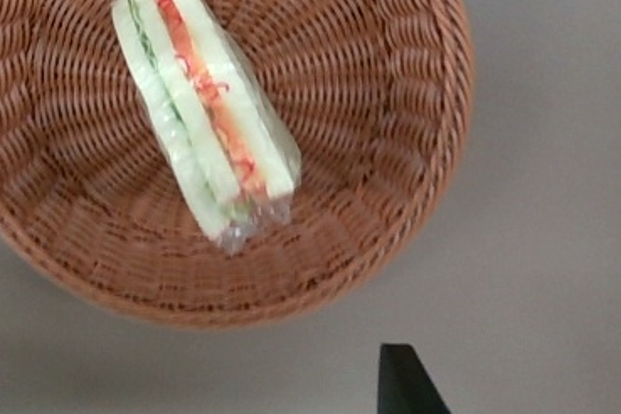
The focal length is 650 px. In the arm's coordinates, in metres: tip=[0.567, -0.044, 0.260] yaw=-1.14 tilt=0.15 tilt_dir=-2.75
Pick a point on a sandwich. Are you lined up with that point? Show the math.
Sandwich: pixel (229, 150)
Going straight down, the gripper lands at: (213, 156)
Error right in the picture ≈ 0.008 m
Error up in the picture ≈ 0.002 m
Picture right, in the arm's axes = (cos(yaw), sin(yaw)) = (cos(-1.14), sin(-1.14)) = (0.418, -0.909)
Picture up, in the arm's axes = (-sin(yaw), cos(yaw)) = (0.909, 0.418)
Move = error right × picture right + error up × picture up = 0.008 × (0.418, -0.909) + 0.002 × (0.909, 0.418) = (0.005, -0.006) m
New position = tip + move = (0.567, -0.044) + (0.005, -0.006) = (0.572, -0.050) m
Distance to move = √(0.005² + (-0.006)²) = 0.008 m
Lined up (within 0.02 m)? 0.008 < 0.02, so yes
